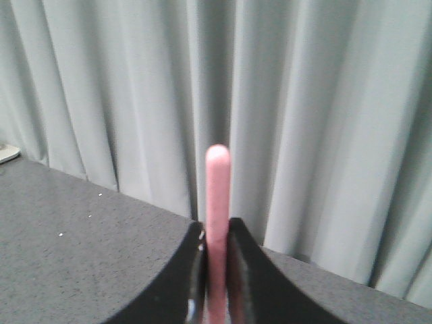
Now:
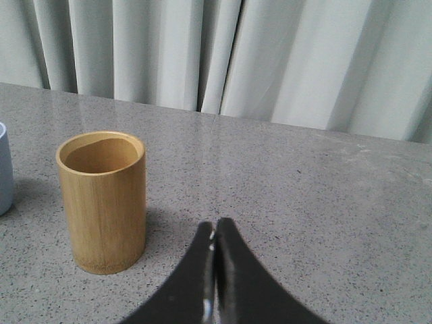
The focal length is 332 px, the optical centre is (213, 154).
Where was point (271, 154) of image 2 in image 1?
out of view
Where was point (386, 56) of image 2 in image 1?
out of view
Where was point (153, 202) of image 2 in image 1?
out of view
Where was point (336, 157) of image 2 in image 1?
out of view
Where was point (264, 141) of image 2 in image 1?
out of view
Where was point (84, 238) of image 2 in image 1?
out of view
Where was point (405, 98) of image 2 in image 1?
out of view
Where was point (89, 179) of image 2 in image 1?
out of view
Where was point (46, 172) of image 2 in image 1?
out of view
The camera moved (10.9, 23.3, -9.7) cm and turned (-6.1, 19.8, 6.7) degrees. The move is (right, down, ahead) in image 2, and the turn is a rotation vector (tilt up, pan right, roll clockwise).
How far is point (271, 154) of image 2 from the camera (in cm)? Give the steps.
Match in image 1: out of view, so can't triangulate
Depth: about 60.5 cm
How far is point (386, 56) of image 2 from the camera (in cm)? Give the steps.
Match in image 1: out of view, so can't triangulate
Depth: about 66.9 cm
